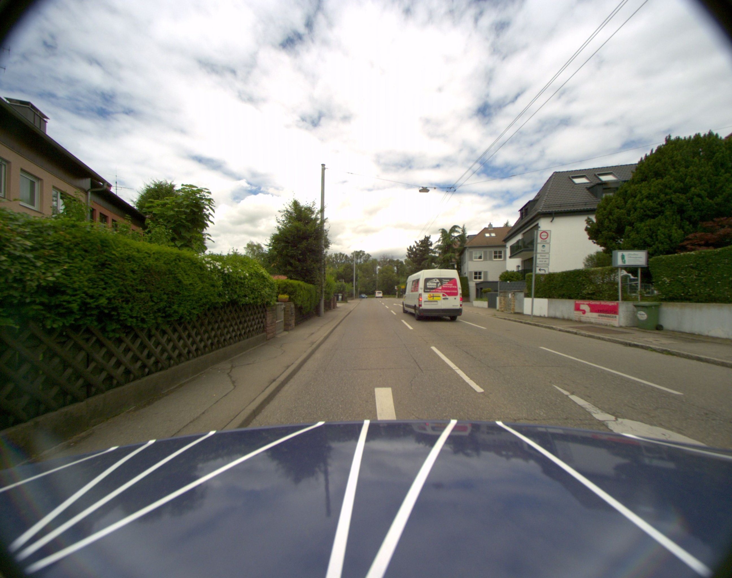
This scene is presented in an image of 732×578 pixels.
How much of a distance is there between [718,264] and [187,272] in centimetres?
1296

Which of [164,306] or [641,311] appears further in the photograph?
[641,311]

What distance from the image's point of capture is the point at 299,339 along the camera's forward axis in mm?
8260

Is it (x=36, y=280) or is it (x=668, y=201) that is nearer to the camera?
(x=36, y=280)

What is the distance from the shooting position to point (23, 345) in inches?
87.6

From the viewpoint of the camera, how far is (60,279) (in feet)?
7.83

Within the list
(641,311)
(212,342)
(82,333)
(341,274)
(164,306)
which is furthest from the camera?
(341,274)

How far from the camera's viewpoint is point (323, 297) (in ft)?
46.4

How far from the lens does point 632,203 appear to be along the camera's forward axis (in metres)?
10.1

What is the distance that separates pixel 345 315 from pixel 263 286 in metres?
9.46

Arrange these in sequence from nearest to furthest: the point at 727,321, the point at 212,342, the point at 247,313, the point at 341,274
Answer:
the point at 212,342
the point at 247,313
the point at 727,321
the point at 341,274

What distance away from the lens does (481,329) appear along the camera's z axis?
9.27m

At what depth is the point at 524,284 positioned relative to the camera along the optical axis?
59.2ft

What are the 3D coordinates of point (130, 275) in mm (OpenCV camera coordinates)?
(-2731, -192, 2956)

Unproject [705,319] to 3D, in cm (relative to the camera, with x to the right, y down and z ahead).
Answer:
(982, 81, 746)

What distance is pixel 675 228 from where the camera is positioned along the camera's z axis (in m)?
8.89

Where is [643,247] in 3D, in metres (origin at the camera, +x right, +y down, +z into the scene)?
(9.88, -1.58, 9.20)

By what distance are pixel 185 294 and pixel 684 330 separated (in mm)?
12876

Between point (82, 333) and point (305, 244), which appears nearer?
point (82, 333)

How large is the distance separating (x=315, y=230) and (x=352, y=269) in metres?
39.1

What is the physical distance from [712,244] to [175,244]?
19161 millimetres

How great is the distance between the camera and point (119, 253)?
3078mm

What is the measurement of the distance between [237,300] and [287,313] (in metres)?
3.88
